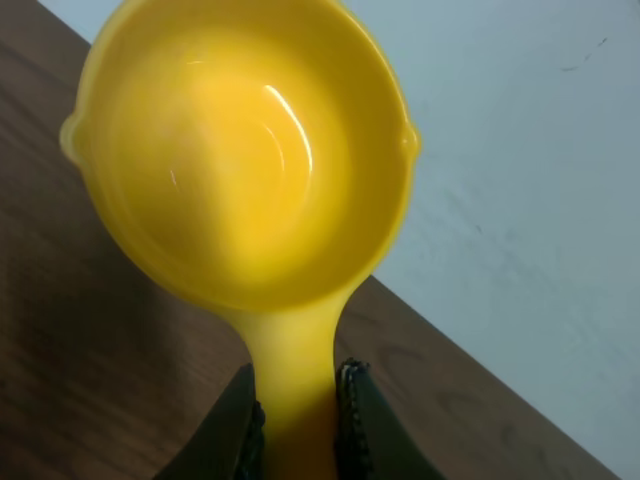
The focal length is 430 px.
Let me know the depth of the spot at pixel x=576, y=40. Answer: Depth: 365 mm.
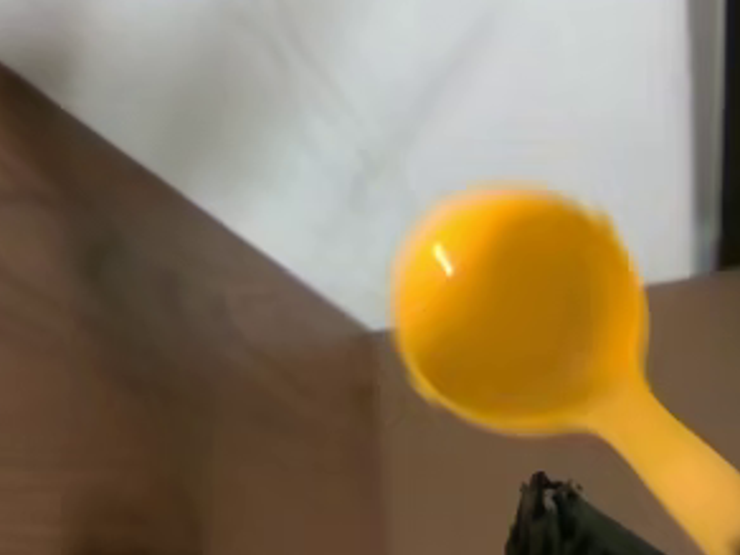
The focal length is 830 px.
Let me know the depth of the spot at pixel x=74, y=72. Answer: Depth: 462 mm.
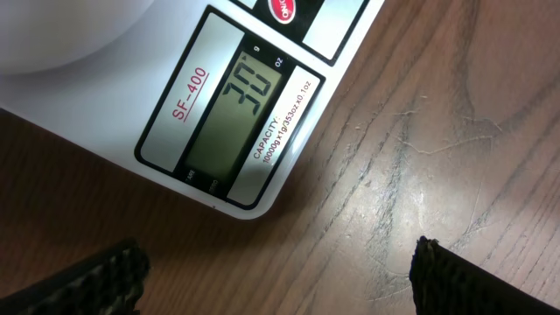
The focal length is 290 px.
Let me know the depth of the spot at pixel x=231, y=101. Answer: Depth: 119 mm.
